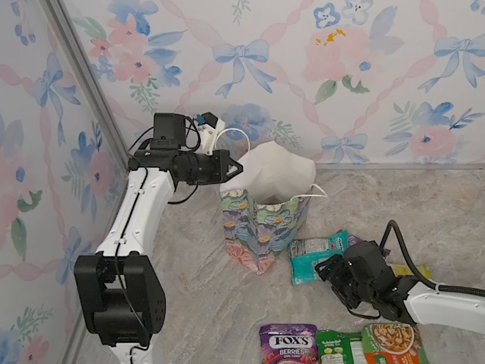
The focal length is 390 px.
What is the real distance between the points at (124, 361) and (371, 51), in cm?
87.0
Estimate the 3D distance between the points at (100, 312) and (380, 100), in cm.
88.4
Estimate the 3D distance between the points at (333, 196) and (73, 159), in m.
0.70
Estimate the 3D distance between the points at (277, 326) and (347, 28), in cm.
72.6
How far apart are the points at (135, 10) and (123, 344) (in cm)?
75.0
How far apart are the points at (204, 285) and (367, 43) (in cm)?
72.7
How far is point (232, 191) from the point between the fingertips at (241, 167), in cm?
8.4
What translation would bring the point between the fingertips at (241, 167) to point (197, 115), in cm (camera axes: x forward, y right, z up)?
-9.1, -7.9, 9.7
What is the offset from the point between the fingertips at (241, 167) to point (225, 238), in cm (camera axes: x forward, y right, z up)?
6.7, -4.8, -16.7
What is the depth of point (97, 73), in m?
1.02
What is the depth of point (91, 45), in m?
0.95
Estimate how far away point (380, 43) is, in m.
0.96
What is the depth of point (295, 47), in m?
0.98
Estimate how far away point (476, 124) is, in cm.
115.2
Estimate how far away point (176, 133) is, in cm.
72.1
